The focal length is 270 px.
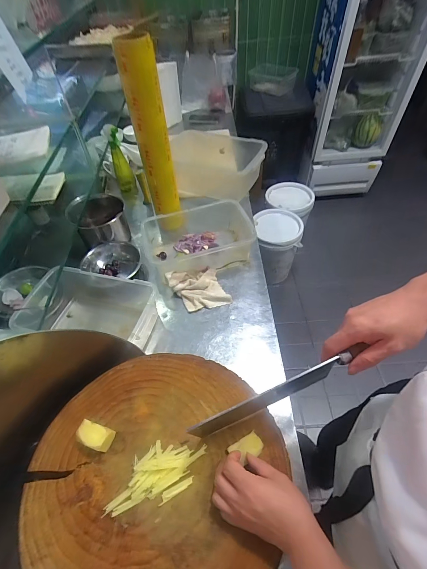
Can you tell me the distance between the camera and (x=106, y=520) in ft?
1.112

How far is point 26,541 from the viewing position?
32.4 centimetres

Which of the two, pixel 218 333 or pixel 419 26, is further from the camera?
pixel 419 26

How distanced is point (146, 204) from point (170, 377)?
775mm

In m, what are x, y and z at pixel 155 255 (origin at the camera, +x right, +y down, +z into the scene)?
(-0.187, -0.080, 0.890)

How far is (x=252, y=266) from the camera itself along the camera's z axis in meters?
0.839

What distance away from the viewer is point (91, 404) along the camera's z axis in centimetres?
45.5

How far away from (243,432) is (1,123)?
1.001 meters

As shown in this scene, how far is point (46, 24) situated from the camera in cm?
129.1

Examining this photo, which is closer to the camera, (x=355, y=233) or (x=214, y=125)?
(x=214, y=125)

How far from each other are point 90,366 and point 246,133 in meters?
1.960

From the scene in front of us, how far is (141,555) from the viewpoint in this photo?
1.021 ft

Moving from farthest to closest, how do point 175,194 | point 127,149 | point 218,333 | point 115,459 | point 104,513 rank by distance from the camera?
point 127,149 → point 175,194 → point 218,333 → point 115,459 → point 104,513

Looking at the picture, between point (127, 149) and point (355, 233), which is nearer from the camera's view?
point (127, 149)

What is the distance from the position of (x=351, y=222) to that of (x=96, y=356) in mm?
2252

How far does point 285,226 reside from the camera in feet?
5.206

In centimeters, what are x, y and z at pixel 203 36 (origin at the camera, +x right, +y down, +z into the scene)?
(-6.0, -139.4, 181.9)

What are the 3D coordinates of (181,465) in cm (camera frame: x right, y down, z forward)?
(-5.0, 28.2, 37.3)

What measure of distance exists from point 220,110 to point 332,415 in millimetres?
1679

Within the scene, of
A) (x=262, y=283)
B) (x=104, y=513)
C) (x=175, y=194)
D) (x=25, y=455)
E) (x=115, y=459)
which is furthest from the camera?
(x=175, y=194)

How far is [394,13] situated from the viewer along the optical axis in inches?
62.77

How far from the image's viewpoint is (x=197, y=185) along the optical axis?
1.047 m

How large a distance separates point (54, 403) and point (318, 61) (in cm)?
225.1
